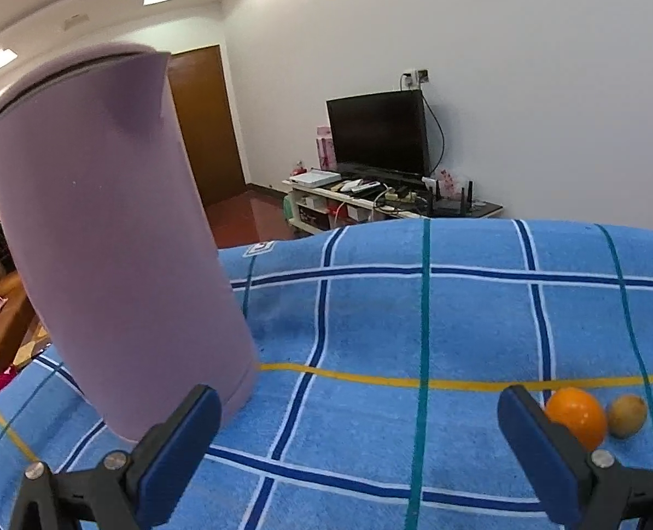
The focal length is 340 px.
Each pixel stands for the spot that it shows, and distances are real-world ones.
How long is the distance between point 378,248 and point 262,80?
3.380 m

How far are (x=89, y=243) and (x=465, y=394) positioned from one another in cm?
22.0

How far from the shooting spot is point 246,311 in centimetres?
28.6

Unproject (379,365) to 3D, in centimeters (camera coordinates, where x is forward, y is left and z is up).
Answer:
(21.1, -3.5, -6.6)

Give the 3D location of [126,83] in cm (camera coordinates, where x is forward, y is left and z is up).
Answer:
(11.5, 9.2, 8.3)

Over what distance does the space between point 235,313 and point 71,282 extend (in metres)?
0.117

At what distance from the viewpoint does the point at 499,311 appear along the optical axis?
0.640 feet

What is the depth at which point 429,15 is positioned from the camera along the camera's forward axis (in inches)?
49.04

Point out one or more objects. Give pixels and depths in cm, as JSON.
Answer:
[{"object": "orange", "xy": [577, 415], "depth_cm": 11.6}]

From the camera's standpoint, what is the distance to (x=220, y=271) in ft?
0.686

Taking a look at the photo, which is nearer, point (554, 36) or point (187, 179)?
point (187, 179)

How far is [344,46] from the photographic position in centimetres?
184.0

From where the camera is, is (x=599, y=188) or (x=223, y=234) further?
(x=223, y=234)

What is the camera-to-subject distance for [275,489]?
5.68 inches

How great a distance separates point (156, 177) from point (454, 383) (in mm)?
205

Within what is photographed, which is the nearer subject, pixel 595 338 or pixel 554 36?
pixel 595 338

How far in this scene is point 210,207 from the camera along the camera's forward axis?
155.42 inches

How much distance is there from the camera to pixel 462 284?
0.701 feet
